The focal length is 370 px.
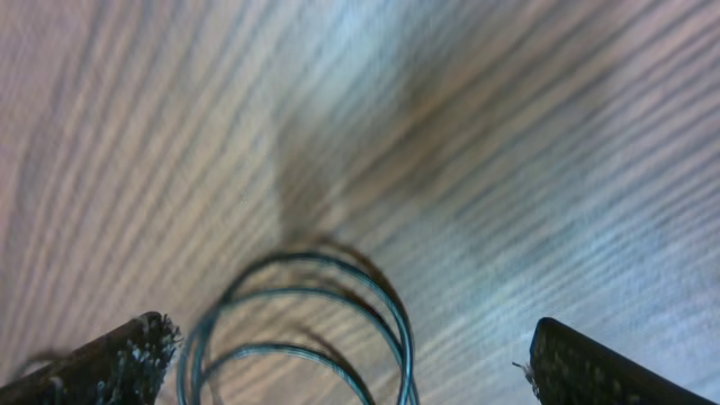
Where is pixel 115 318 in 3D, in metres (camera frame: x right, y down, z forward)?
(-0.138, 0.067, 0.207)

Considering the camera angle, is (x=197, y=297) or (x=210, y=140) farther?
(x=197, y=297)

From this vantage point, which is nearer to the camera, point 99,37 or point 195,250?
point 99,37

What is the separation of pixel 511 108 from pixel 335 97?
2.45 inches

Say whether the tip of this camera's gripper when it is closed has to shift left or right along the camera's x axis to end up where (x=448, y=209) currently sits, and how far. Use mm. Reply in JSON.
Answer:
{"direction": "right", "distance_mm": 36}

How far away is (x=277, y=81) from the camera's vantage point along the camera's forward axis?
138 millimetres

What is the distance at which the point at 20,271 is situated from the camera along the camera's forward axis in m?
0.207

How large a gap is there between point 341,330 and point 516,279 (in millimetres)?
84

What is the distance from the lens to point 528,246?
0.469ft

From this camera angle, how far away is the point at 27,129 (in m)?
0.169

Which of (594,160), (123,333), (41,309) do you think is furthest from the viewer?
(41,309)

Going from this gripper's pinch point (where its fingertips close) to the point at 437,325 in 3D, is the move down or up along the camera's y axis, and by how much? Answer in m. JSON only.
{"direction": "down", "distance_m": 0.022}

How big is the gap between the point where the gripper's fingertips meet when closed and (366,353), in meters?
0.094

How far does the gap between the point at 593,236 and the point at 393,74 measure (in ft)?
0.315

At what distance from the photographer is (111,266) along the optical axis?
7.54 inches

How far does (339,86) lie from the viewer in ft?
0.439

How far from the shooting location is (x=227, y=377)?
0.207 meters

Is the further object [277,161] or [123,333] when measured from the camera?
[277,161]

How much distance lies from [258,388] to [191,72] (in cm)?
16.9

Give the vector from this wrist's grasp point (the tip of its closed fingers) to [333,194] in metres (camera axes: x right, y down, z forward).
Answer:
(-0.009, -0.038, 0.056)

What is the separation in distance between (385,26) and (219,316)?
0.522 feet

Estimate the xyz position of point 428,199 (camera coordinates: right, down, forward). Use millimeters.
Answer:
(28, 0, 144)

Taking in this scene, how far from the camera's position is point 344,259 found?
161mm

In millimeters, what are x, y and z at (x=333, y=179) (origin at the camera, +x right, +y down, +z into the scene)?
(-9, -9, 148)

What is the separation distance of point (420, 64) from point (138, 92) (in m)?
0.115

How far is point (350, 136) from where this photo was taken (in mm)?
140

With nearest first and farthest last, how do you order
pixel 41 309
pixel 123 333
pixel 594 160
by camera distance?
pixel 123 333, pixel 594 160, pixel 41 309
